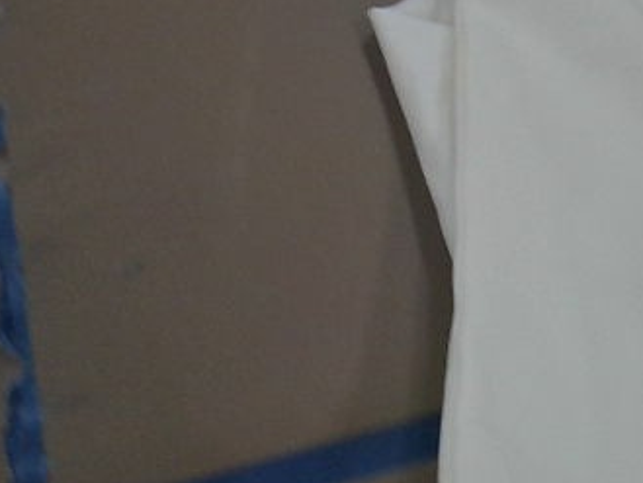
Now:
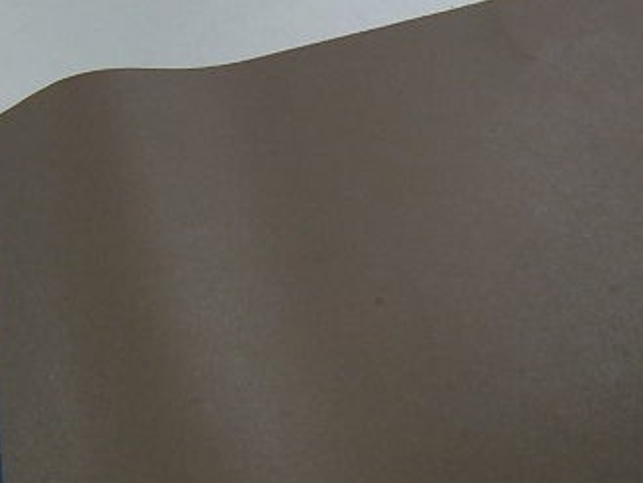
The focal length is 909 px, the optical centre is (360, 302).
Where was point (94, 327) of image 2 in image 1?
out of view
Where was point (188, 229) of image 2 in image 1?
out of view
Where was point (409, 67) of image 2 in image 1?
out of view
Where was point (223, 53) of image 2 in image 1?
out of view
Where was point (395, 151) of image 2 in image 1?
out of view
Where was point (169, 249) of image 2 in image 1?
out of view
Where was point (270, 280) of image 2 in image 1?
out of view
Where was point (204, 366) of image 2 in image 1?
out of view
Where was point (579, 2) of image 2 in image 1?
out of view
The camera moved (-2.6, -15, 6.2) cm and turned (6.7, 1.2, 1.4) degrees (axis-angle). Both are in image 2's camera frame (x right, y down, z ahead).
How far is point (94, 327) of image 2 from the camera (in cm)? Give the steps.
In image 1: out of view, so can't triangulate
Depth by eye ~ 27.7 cm
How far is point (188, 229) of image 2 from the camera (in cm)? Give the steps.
In image 1: out of view, so can't triangulate
Depth by eye ~ 29.5 cm
